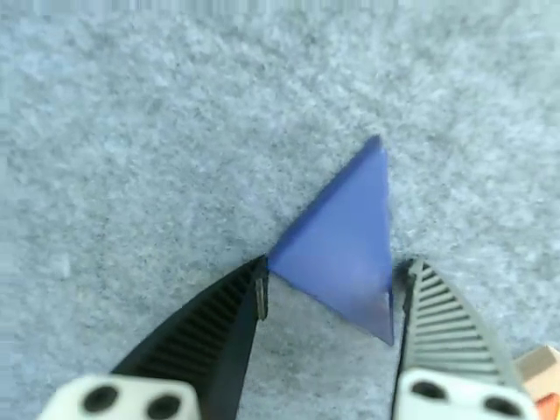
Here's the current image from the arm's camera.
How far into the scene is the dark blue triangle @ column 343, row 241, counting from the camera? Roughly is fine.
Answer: 11 centimetres
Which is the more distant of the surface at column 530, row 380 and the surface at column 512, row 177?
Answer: the surface at column 530, row 380
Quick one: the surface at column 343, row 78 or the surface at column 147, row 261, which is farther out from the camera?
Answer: the surface at column 147, row 261
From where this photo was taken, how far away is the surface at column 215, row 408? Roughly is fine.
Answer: 8 centimetres
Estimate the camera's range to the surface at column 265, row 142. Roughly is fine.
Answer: 10 centimetres
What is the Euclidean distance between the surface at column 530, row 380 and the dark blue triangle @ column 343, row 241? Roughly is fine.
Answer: 8 centimetres
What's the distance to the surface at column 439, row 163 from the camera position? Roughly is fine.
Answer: 10 centimetres
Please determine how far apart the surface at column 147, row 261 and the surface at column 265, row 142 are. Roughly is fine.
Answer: 5 centimetres
